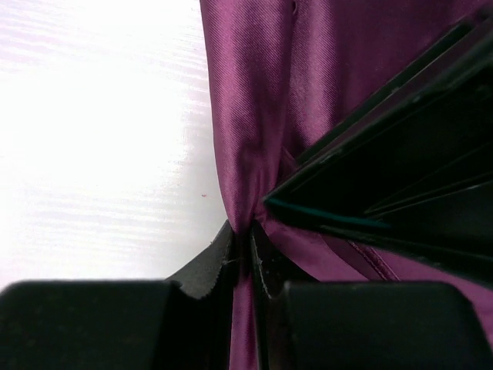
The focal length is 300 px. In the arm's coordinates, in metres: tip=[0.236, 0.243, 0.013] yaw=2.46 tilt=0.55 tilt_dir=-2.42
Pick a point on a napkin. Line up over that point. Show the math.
Napkin: pixel (254, 116)
Spot straight below the gripper: (241, 227)
Offset right in the image: about 0.006 m
Offset up in the image: about 0.055 m
Image right, in the arm's axes = (cos(yaw), sin(yaw)) = (cos(2.46), sin(2.46)) = (-0.777, 0.630)
Image up, in the arm's axes = (-sin(yaw), cos(yaw)) = (-0.630, -0.777)
Move = offset right * image right + offset up * image up = 0.006 * (-0.777, 0.630) + 0.055 * (-0.630, -0.777) = (-0.039, -0.039) m
New position = tip + move = (0.236, 0.243) + (-0.039, -0.039) = (0.197, 0.204) m
Distance to move = sqrt((-0.039)^2 + (-0.039)^2) = 0.055 m
Already lined up (within 0.02 m)? 0.055 >= 0.02, so no
